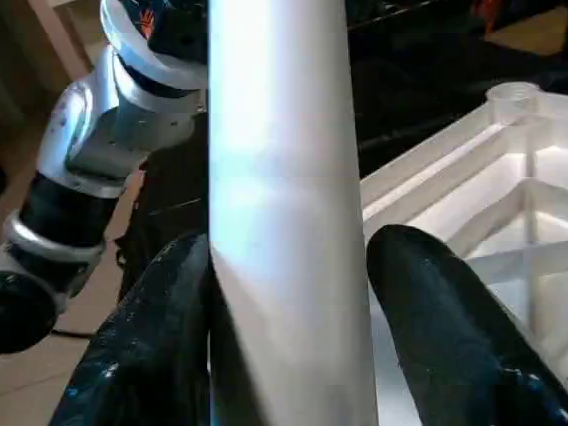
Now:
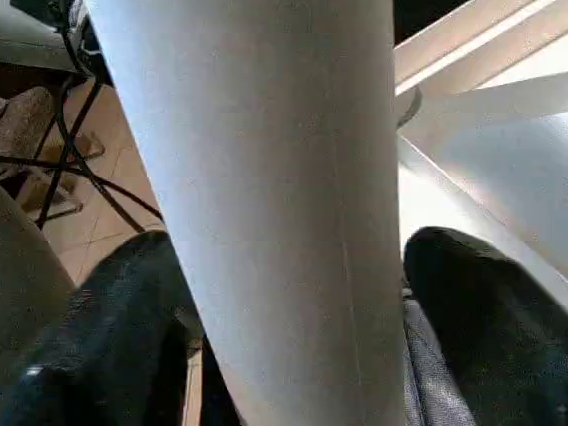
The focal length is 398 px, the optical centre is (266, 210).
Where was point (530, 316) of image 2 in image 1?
on the gripper
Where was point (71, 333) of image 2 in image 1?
on the gripper
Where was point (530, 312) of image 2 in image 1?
on the gripper
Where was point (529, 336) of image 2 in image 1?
on the gripper
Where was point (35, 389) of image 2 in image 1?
on the gripper
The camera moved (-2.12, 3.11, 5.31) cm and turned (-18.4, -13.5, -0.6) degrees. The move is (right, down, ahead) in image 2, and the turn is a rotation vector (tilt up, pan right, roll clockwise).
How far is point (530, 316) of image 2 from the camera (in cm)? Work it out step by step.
Same point in image 1: it moves with the camera, so can't triangulate
Depth ~ 6.3 cm
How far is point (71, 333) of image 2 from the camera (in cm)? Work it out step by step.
Same point in image 1: it moves with the camera, so can't triangulate
Depth ~ 6.2 cm
